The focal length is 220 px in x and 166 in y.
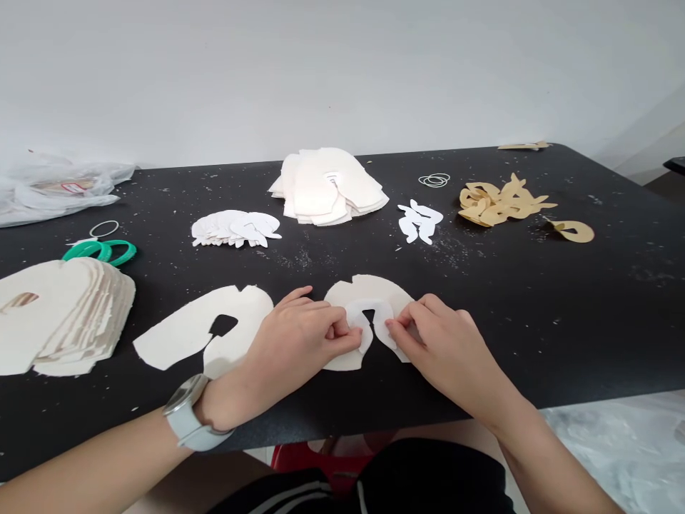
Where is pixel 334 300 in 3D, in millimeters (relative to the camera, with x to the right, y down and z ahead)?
(-11, 70, 273)

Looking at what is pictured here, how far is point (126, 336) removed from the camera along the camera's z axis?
0.785 ft

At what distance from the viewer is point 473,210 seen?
0.396 m

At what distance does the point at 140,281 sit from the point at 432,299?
1.238 feet

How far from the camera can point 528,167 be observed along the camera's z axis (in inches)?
19.83

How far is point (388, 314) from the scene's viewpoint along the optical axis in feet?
0.865

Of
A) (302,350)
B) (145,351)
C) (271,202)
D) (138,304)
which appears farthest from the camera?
(271,202)

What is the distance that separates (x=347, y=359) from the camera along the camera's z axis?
231mm

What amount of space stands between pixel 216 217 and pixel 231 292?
0.548ft

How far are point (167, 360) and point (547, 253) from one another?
52.7cm

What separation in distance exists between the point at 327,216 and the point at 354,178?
0.091 metres

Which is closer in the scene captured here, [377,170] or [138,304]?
[138,304]

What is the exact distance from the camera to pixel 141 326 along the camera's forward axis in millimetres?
246

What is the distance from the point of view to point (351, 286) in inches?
11.34

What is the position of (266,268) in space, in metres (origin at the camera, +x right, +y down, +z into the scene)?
(-0.108, 0.021, 0.306)

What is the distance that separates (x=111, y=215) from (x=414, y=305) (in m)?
0.535

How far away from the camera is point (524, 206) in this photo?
404mm

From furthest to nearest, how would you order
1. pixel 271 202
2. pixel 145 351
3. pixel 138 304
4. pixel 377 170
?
pixel 377 170 > pixel 271 202 > pixel 138 304 > pixel 145 351

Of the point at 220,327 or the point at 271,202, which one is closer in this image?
the point at 220,327

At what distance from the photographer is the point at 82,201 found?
1.195ft

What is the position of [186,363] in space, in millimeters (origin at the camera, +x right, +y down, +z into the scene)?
(-165, 149, 226)

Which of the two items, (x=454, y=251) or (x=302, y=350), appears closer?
(x=302, y=350)

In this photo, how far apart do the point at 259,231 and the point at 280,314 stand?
0.197 m
